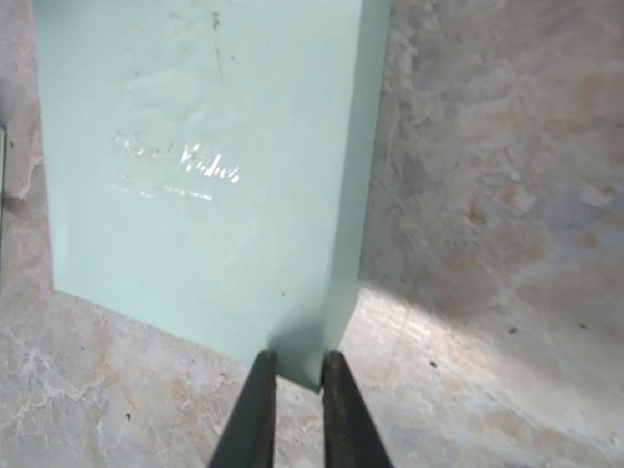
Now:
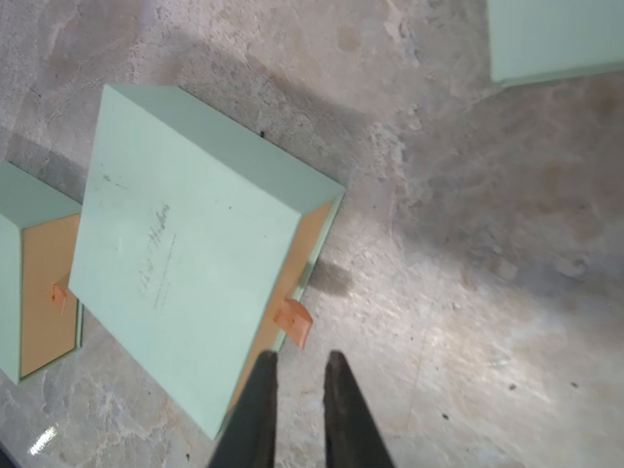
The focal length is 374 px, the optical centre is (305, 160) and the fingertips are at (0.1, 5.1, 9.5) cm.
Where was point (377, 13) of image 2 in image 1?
out of view
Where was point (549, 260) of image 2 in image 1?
[573, 187]
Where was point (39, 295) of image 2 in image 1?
out of view
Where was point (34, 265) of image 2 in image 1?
out of view
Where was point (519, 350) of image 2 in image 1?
[525, 289]
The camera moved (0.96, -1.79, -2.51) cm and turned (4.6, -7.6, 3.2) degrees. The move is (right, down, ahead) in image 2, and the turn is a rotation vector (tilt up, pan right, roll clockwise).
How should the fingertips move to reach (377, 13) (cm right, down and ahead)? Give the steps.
Same point in image 1: out of view, so can't triangulate
Depth ~ 12.7 cm
Right of the camera ~ 2.5 cm
Down from the camera ~ -4.7 cm
Offset = (right, down, depth) - fingertips = (2.5, -4.7, 12.7) - (0.1, 5.1, 9.5) = (2.4, -9.8, 3.2) cm
Would closing now pinch that exact spot? no
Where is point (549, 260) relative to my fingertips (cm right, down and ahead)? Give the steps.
Same point in image 1: (573, 187)
Lens distortion: small
Without the rotation = (573, 187) rotated by (-4.6, 7.6, -3.2) degrees = (661, 204)
Parallax in x = 661 - 549 = 112 px
Pixels from centre = 661 - 305 = 356 px
Depth = (focal length * move right - pixels from centre * move ahead) / parallax = (374 * 0.96 - 356 * (-2.51)) / 112 = (359.04 - (-893.56)) / 112 = 1252.6 / 112 = 11.2 cm
Right of the camera ~ 7.4 cm
Down from the camera ~ 2.8 cm
Offset = (right, down, depth) - fingertips = (7.4, 2.8, 11.2) - (0.1, 5.1, 9.5) = (7.3, -2.3, 1.7) cm
Would closing now pinch that exact spot? no
